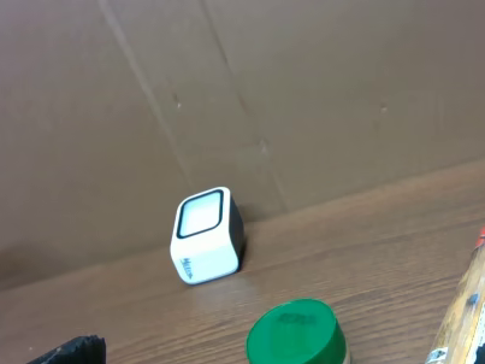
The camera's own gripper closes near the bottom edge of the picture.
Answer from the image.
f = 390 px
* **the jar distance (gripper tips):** 15.6 cm
